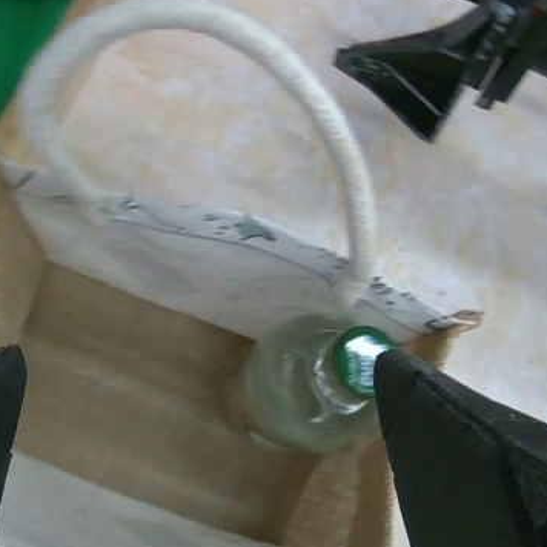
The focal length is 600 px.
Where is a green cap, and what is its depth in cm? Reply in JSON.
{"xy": [360, 361], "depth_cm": 21.9}
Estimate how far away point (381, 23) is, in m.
0.46
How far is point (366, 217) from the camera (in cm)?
20.6
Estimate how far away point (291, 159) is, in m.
0.43
